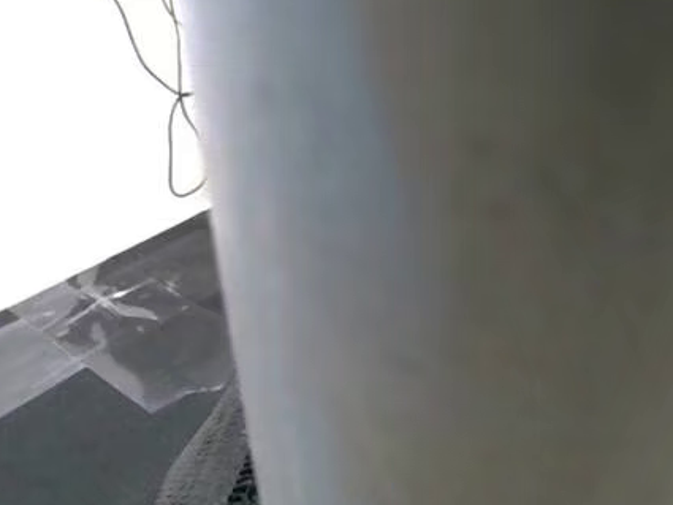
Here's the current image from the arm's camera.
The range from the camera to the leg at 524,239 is 1.6 inches.
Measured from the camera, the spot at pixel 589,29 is 1.4 inches away.
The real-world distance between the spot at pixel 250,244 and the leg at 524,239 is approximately 0.8 inches.
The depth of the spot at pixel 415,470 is 2.0 inches.
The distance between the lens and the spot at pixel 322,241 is 1.8 inches.
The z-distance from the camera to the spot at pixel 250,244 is 2.0 inches.
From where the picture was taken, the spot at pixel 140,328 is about 12.2 inches away.
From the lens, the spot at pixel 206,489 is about 2.7 inches away.
